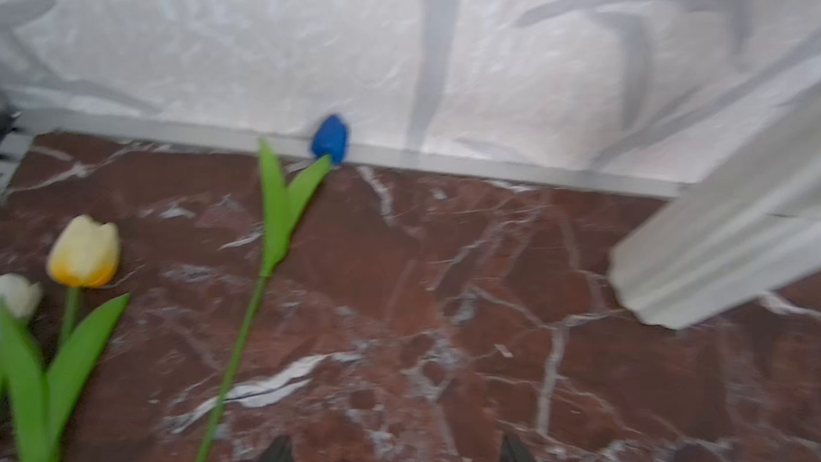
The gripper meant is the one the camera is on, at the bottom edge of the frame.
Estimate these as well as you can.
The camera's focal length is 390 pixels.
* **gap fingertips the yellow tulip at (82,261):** 0.267 metres
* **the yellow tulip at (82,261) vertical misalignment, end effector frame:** 0.043 metres down
